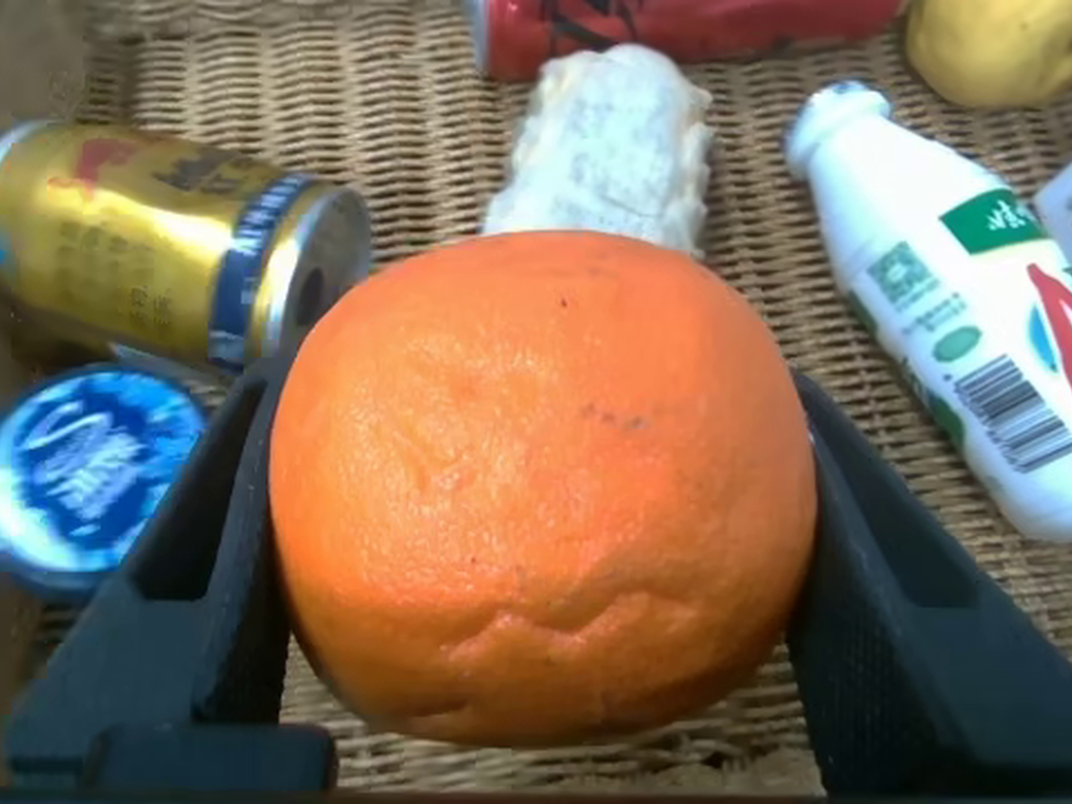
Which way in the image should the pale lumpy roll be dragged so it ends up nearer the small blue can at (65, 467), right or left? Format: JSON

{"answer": "left"}

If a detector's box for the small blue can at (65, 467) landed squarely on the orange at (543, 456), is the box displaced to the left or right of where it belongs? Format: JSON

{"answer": "right"}

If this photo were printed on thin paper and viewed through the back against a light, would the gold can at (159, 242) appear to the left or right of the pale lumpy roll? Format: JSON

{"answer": "right"}

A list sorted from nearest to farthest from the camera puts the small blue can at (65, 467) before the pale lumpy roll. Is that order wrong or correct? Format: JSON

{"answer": "correct"}

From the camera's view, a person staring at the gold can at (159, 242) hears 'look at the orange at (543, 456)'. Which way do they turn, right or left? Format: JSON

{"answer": "right"}

